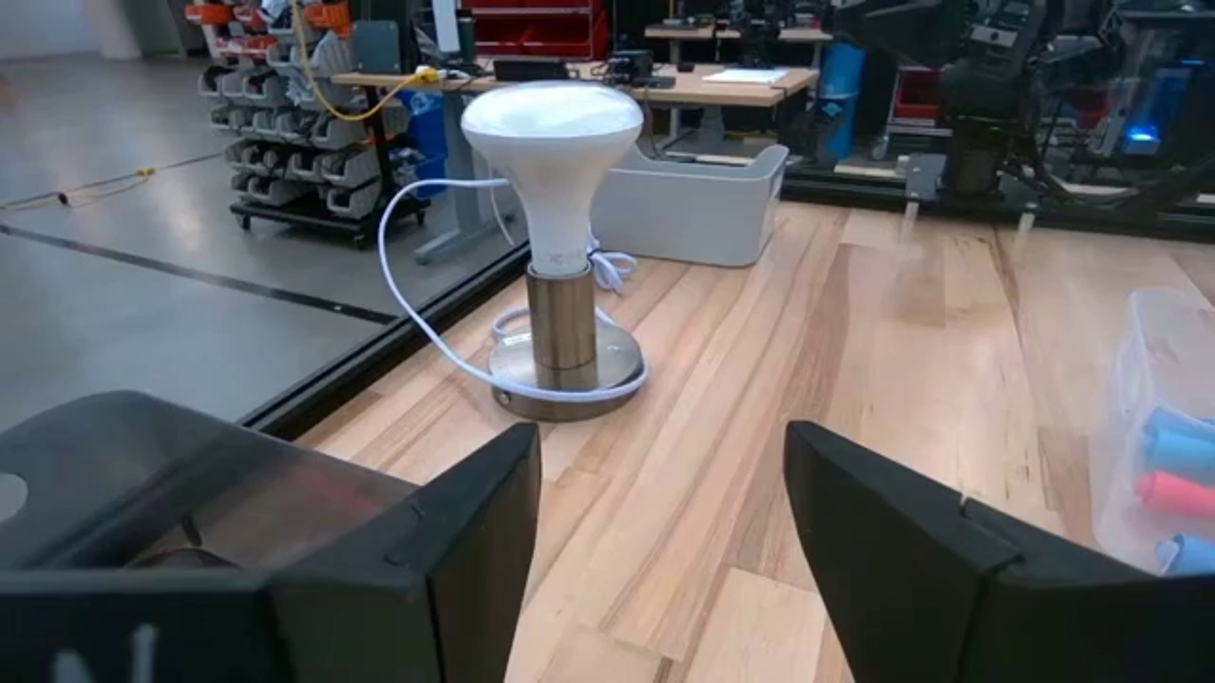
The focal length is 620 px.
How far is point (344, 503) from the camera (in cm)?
23.4
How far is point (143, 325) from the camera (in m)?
2.395
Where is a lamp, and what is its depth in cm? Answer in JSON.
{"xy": [551, 131], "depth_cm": 29.2}
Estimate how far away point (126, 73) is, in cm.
571.5
